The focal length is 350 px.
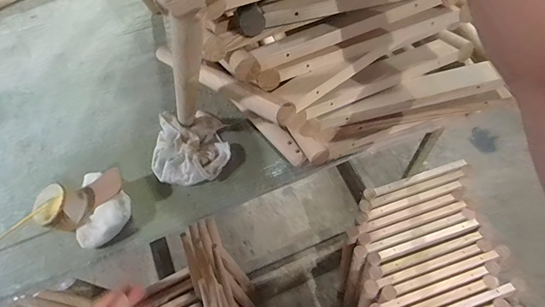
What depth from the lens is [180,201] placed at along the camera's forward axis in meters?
0.687

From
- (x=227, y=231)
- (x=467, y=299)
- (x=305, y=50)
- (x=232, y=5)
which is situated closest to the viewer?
(x=232, y=5)

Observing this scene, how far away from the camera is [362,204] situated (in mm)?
1060

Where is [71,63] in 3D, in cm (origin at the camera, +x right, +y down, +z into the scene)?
(-50.9, -22.6, 87.5)

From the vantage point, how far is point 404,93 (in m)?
0.595

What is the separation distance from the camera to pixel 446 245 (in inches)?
39.28

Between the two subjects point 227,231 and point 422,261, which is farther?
point 227,231

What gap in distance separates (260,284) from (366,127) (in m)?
0.927

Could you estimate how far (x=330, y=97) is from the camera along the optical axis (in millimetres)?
572

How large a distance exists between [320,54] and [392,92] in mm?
145

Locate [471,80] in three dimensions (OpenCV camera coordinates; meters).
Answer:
(0.341, -0.124, 0.592)

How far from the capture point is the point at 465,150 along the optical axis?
1541 mm

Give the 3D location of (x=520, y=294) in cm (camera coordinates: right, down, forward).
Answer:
(65.5, 37.3, 91.3)

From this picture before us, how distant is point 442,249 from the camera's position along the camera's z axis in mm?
993

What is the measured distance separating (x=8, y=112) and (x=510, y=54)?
3.249 feet

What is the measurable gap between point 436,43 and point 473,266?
65.5 cm

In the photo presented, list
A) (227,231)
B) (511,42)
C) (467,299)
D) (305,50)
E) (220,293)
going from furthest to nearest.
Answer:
(227,231)
(467,299)
(220,293)
(305,50)
(511,42)

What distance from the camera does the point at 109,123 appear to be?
0.788 m

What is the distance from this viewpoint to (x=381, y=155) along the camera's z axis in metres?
1.555

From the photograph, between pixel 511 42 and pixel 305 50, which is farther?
pixel 305 50

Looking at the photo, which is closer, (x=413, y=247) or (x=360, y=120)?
(x=360, y=120)

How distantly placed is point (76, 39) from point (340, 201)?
1.136m

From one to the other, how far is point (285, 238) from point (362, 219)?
1.523ft
